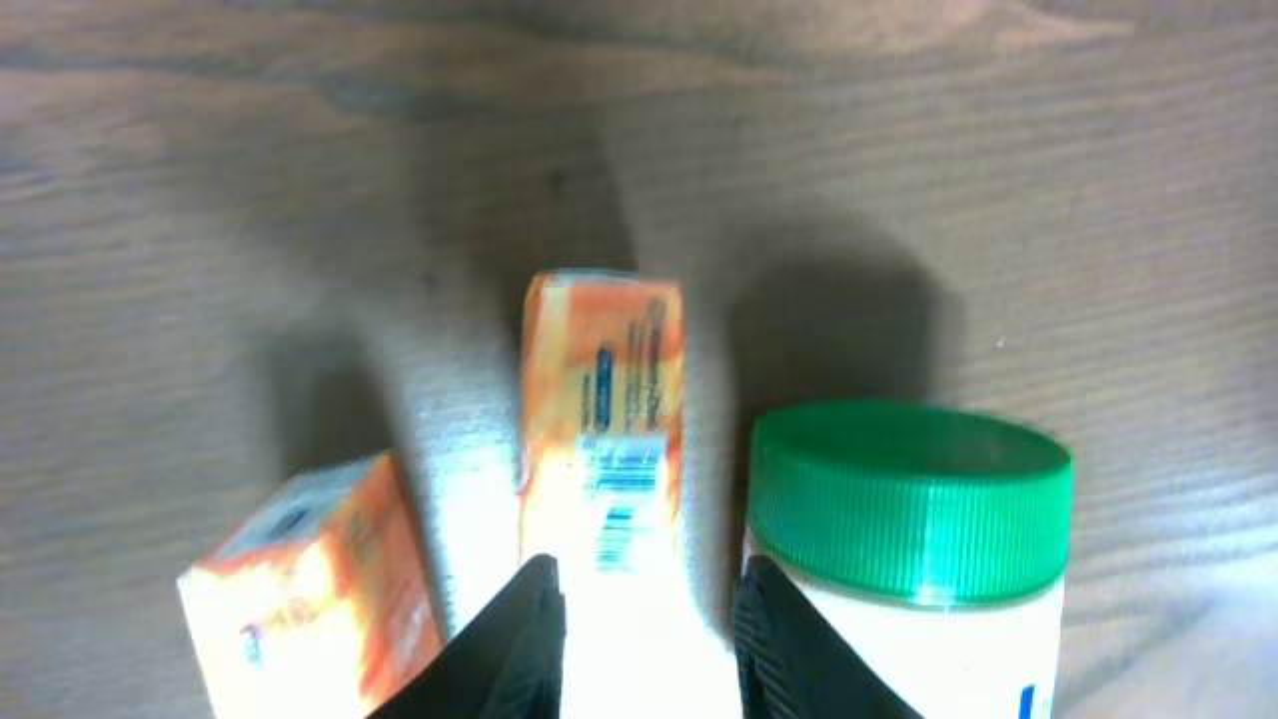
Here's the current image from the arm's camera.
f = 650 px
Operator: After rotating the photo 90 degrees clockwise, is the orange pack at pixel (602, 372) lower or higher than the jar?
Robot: higher
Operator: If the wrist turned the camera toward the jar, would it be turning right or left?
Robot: right
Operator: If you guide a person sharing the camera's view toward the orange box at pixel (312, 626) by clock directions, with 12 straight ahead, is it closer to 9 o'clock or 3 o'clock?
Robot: 9 o'clock
